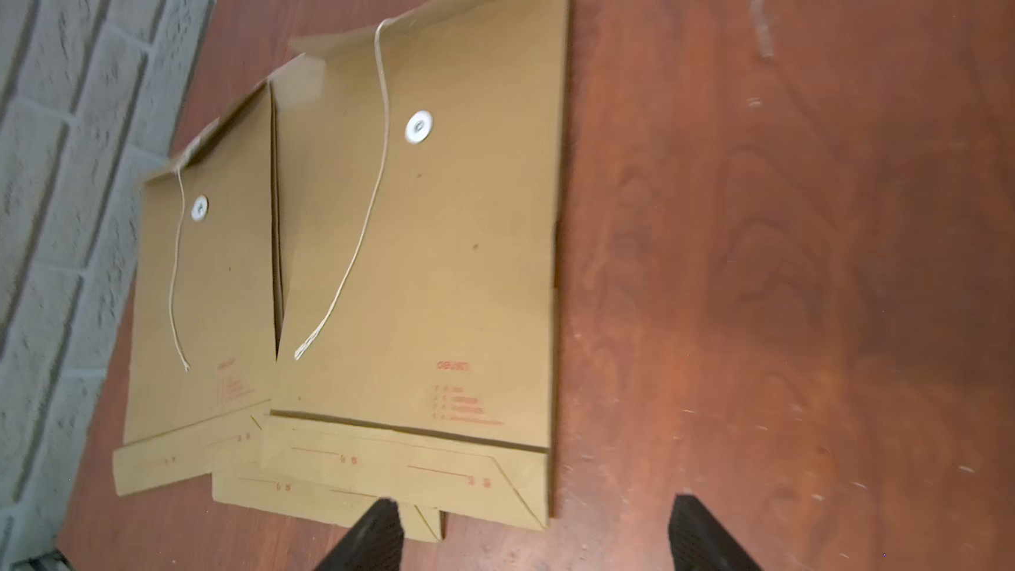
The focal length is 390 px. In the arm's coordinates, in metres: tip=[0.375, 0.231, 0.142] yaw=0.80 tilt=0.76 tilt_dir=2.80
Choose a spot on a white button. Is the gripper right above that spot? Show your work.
White button: at (420, 124)
Going straight down, the gripper lands at: (628, 450)
Gap right in the picture ≈ -0.148 m
Gap up in the picture ≈ 0.212 m
Picture right, in the arm's axes = (cos(yaw), sin(yaw)) = (cos(0.80), sin(0.80)) = (0.697, 0.717)
Picture up, in the arm's axes = (-sin(yaw), cos(yaw)) = (-0.717, 0.697)
Move = gap right × picture right + gap up × picture up = -0.148 × (0.697, 0.717) + 0.212 × (-0.717, 0.697) = (-0.255, 0.042) m
Goal = tip + move = (0.375, 0.231) + (-0.255, 0.042) = (0.120, 0.273) m
Distance to move = √((-0.255)² + 0.042²) = 0.258 m
Lined up (within 0.02 m)? 0.258 ≥ 0.02, so no
